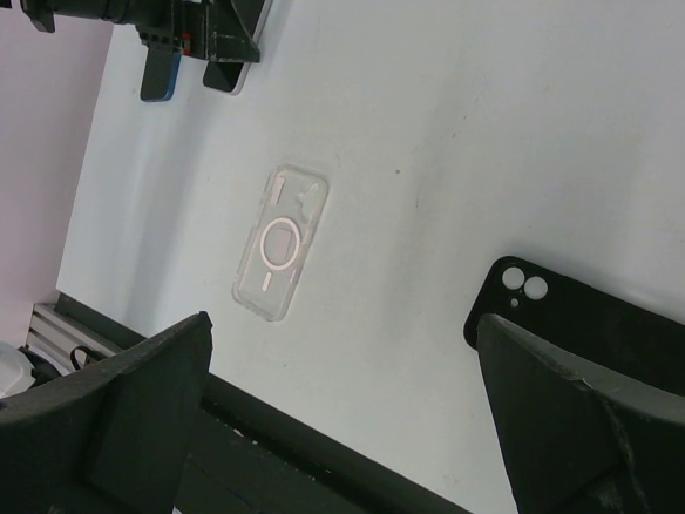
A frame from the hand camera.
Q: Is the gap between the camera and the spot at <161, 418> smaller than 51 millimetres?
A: no
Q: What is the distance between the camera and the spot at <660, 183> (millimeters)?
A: About 294 millimetres.
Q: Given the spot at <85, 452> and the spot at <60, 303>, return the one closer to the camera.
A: It looks like the spot at <85, 452> is nearer.
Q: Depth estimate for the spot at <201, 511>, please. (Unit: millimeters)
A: The spot at <201, 511> sits about 488 millimetres away.
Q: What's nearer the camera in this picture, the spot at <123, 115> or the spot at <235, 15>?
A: It looks like the spot at <235, 15> is nearer.
